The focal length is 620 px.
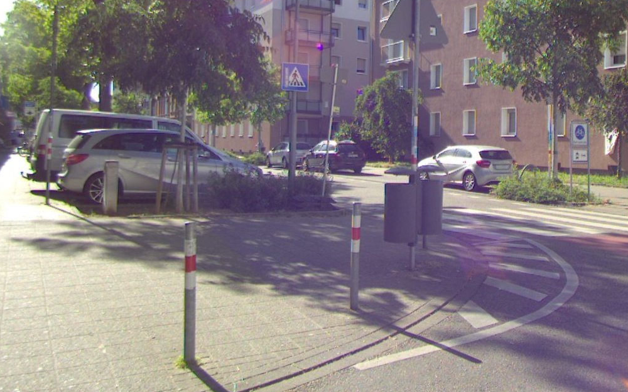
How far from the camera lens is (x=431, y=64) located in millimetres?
36451

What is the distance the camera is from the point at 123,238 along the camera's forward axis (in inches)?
330

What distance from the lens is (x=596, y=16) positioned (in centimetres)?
1454

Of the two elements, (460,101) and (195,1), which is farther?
(460,101)

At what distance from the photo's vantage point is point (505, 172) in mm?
17857

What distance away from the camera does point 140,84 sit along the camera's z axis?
11469mm

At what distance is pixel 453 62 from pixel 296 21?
22.2 m

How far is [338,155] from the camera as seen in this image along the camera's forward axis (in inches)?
1120

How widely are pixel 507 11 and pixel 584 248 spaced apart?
1017 centimetres

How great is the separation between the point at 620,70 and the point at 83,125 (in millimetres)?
16659

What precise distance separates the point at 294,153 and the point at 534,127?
13.0m

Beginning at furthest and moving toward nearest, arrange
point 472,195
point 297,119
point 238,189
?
point 297,119
point 472,195
point 238,189

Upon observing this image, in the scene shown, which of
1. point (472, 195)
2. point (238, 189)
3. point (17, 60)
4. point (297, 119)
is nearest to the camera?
point (238, 189)

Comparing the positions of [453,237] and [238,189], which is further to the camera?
[238,189]

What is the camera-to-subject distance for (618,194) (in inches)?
644

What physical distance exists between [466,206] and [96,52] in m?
7.99

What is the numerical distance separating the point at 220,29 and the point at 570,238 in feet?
23.7

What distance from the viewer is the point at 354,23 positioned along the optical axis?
54.7 m

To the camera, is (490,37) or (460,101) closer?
(490,37)

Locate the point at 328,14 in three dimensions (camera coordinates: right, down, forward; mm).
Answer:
(1224, -15355, 53523)

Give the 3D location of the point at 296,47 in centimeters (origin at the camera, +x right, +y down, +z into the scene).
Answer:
(-148, -1223, 5297)

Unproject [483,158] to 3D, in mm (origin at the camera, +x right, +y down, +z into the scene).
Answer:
(5261, -1108, 18725)

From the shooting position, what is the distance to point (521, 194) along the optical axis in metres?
16.6
